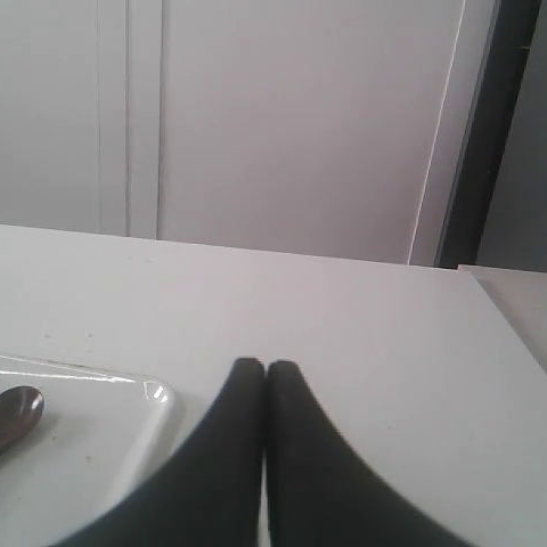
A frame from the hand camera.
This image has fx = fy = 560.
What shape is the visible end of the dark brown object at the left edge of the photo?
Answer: Its visible end is rounded.
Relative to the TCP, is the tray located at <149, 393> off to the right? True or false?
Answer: False.
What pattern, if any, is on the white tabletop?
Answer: No pattern; it's plain
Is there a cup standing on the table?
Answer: No, there is no cup standing on the table.
